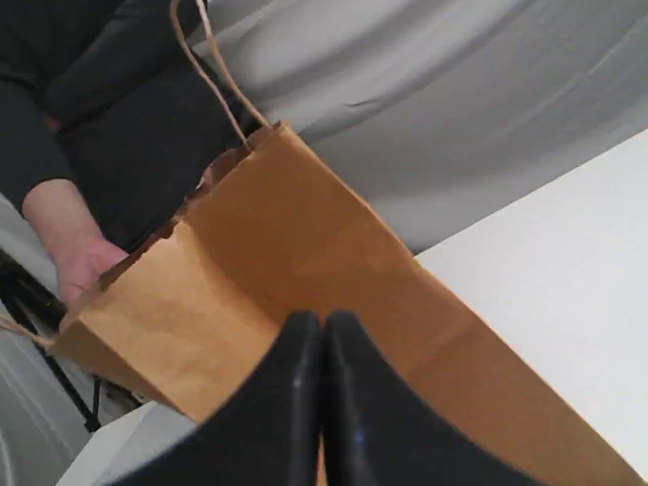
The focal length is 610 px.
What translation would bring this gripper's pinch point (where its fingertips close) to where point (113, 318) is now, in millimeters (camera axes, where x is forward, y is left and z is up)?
(126, 84, -8)

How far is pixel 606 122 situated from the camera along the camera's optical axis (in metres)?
0.77

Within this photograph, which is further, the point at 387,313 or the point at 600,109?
the point at 600,109

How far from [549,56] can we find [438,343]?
557 millimetres

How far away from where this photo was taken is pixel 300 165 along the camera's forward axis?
25.4cm

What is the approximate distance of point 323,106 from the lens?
0.77 m

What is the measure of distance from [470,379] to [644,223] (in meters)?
0.29

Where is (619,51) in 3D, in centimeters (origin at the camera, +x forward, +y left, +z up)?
(73.0, -35.3, 22.9)

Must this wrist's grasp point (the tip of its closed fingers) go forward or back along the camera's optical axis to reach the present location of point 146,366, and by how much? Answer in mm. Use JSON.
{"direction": "forward", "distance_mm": 129}

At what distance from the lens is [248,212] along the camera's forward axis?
26.9 centimetres

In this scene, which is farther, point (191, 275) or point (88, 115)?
point (88, 115)

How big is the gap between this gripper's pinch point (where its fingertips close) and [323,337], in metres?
0.02

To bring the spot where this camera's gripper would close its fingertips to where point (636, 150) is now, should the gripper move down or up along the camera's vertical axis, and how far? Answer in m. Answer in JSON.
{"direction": "up", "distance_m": 0.112}

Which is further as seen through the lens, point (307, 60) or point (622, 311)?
point (307, 60)

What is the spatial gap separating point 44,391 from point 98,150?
563 mm

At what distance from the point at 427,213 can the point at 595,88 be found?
25.6 centimetres

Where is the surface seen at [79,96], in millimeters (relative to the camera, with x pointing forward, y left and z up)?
(889, 357, 213)

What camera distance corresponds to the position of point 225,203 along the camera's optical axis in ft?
0.88

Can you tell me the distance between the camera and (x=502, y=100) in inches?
29.47

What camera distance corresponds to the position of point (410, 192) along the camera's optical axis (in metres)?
0.81

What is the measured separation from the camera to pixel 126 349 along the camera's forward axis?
0.818ft

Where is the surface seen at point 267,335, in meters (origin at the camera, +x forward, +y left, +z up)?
(0.284, 0.026, -0.042)

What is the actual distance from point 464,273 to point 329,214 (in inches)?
16.34

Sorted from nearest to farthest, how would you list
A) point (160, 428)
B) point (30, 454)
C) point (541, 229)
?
point (541, 229) < point (160, 428) < point (30, 454)

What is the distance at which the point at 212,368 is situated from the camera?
0.26 metres

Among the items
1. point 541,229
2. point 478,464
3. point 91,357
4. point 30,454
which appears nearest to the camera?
point 478,464
